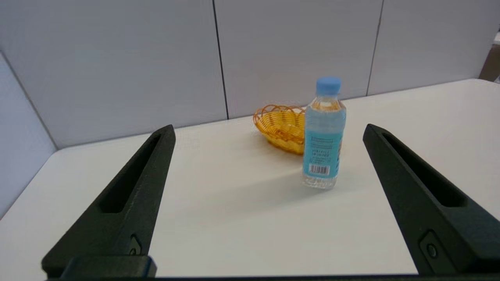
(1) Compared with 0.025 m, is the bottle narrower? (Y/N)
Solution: N
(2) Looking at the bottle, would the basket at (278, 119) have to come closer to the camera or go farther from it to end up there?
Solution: closer
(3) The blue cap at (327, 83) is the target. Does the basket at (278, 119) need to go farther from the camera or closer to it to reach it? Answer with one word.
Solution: closer
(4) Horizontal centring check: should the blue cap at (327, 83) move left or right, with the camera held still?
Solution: left
